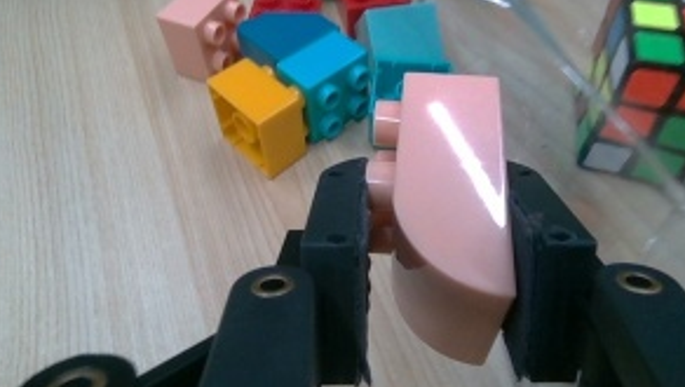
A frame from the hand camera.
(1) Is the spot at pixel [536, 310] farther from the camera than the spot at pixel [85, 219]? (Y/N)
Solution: N
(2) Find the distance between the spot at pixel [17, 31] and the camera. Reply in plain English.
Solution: 25.7 centimetres.
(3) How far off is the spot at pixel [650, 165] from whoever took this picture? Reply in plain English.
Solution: Its depth is about 18.7 centimetres.
